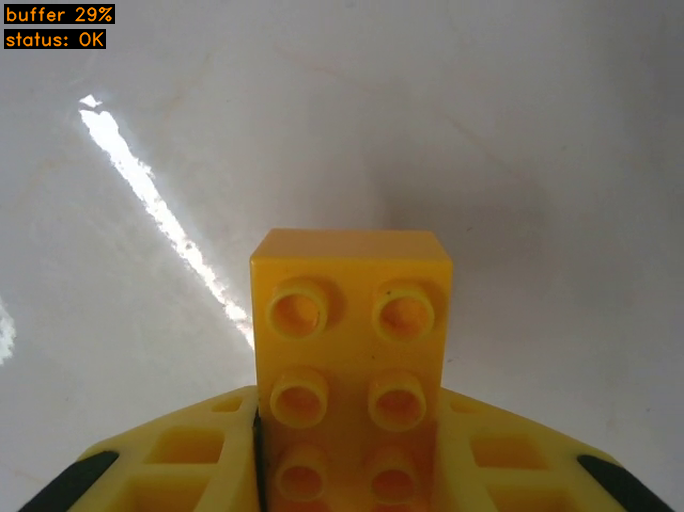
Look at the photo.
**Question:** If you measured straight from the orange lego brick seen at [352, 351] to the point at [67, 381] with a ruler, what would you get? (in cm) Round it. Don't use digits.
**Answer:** Twelve centimetres.

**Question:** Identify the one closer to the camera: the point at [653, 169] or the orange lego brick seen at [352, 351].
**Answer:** The orange lego brick seen at [352, 351].

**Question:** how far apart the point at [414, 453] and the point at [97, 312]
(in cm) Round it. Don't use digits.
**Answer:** Eleven centimetres.

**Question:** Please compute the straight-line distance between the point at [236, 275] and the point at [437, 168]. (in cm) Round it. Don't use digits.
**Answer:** Seven centimetres.

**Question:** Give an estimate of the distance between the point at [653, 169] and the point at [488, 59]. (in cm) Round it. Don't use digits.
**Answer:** Five centimetres.

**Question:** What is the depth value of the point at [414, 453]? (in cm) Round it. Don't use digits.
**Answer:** Eight centimetres.

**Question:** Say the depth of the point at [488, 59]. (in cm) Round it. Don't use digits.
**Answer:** Ten centimetres.

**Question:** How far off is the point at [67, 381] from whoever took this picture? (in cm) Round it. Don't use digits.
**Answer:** Fourteen centimetres.

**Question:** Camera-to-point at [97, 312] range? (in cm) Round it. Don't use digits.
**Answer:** Thirteen centimetres.

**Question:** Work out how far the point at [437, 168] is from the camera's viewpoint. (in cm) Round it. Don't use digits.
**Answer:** Eleven centimetres.

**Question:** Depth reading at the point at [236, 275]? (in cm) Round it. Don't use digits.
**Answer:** Twelve centimetres.

